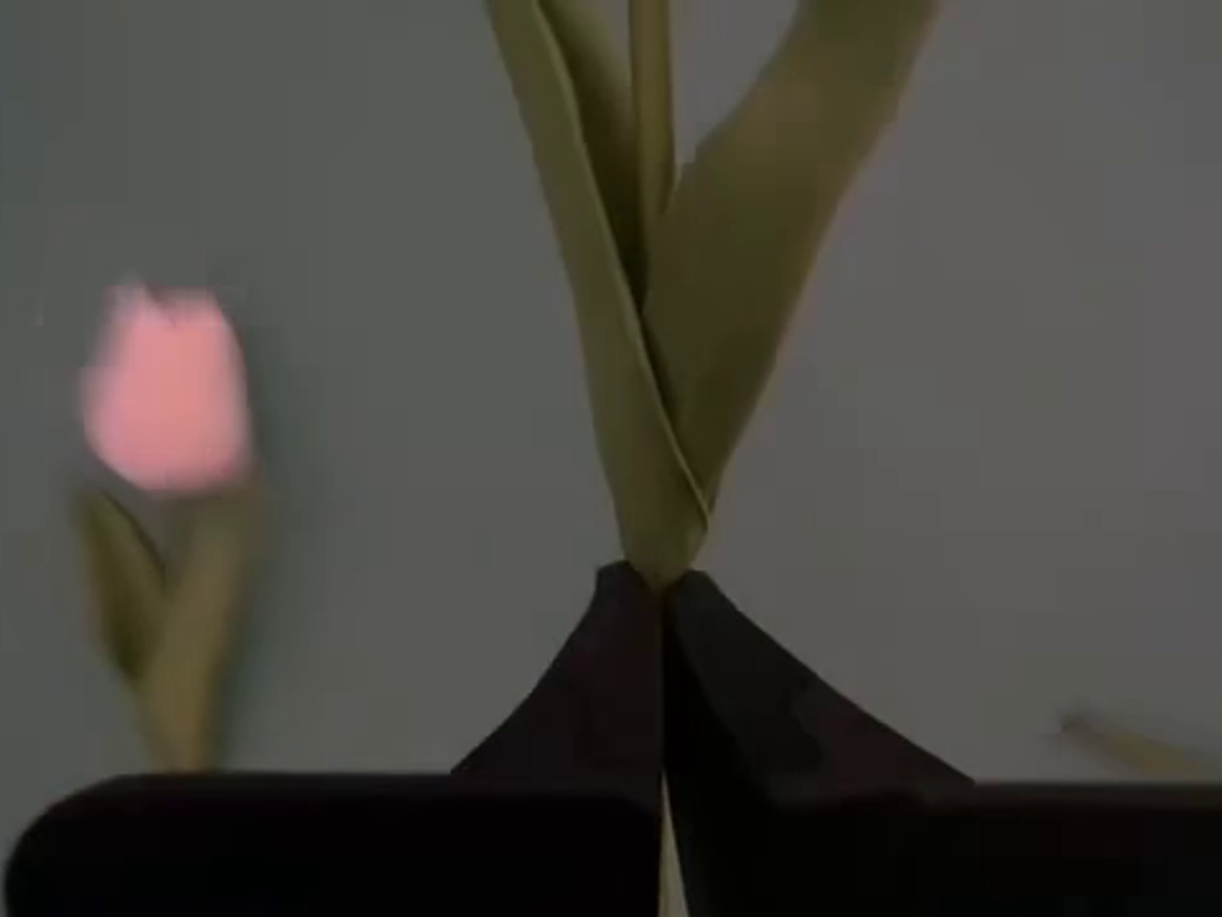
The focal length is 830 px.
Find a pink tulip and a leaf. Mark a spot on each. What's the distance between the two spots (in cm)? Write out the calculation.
Pink tulip: pixel (161, 393), depth ≈ 21.3 cm
Leaf: pixel (123, 559), depth ≈ 21.4 cm
Offset in the image plane ≈ 4.4 cm
Depth offset = 21.4 − 21.3 = 0.1 cm
Straight-line distance = √(offset in the image plane² + depth offset²) = √(4.4² + 0.1²) = 4.4 cm
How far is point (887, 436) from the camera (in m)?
0.209
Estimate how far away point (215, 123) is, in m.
0.219
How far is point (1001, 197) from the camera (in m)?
0.210
